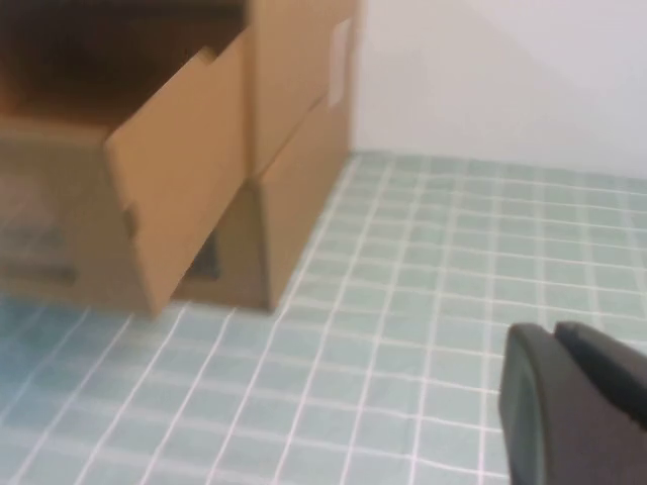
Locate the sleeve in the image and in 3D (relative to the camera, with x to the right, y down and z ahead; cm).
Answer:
(340,63), at (2.8, -21.3, 69.8)

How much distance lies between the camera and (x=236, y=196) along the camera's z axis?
51.2cm

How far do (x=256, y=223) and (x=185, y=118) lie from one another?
0.165 metres

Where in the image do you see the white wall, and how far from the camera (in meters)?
[505,72], 0.737 meters

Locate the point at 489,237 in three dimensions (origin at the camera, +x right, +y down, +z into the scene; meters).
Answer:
(0.193, -0.013, 0.677)

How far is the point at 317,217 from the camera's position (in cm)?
72.1

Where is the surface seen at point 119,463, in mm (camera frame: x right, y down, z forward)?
(-146, 160, 460)

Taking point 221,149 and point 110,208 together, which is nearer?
point 110,208

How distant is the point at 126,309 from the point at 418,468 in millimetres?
234

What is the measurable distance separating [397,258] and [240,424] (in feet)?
0.852

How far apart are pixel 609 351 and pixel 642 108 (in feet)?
2.408

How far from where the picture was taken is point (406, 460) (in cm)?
44.9

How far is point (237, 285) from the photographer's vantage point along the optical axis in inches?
22.59

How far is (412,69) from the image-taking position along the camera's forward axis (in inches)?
30.08

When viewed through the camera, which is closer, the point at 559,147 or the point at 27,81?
the point at 27,81

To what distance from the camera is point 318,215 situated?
0.727 metres

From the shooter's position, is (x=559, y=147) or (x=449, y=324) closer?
(x=449, y=324)

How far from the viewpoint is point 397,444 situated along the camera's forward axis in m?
0.461

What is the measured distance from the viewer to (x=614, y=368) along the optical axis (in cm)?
9.1
